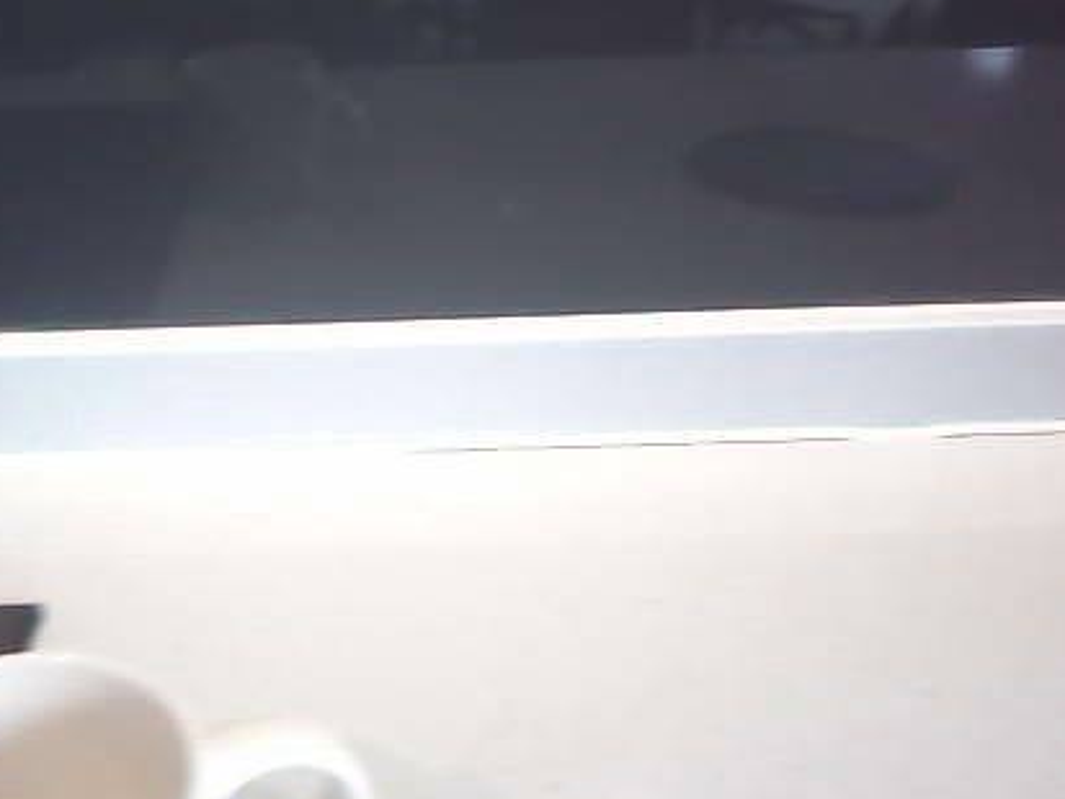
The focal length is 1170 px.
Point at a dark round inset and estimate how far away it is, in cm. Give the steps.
Position in the image: (808, 171)
Endpoints: (690, 154), (950, 191)
Size in pixels = sqrt((950 - 690)^2 + (191 - 154)^2) = 263 px
Physical size: about 11.2 cm
Distance from the camera = focal length * physical size / size in pixels = 1170 * 11.2 / 263 = 49.8 cm
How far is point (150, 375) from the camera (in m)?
0.504
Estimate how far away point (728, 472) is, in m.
0.495
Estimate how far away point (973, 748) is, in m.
0.354
